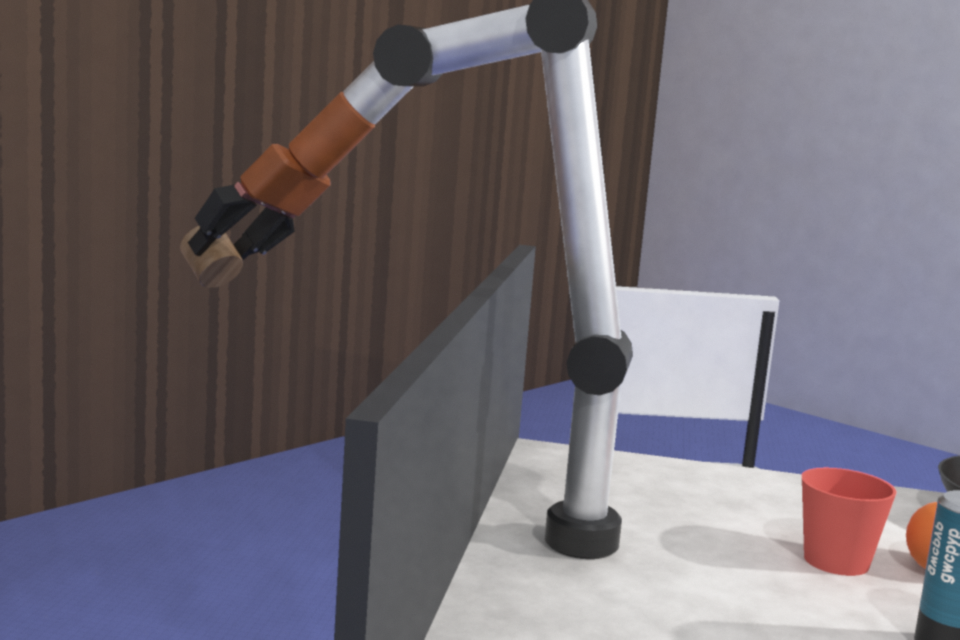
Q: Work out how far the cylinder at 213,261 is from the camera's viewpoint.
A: approx. 113 centimetres
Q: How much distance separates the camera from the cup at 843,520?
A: approx. 109 centimetres
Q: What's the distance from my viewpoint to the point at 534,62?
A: approx. 437 centimetres
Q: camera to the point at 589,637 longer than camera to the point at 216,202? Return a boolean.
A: false
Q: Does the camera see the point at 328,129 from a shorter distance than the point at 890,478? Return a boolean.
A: true
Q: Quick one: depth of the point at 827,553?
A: approx. 111 centimetres
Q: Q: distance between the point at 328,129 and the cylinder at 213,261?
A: approx. 17 centimetres
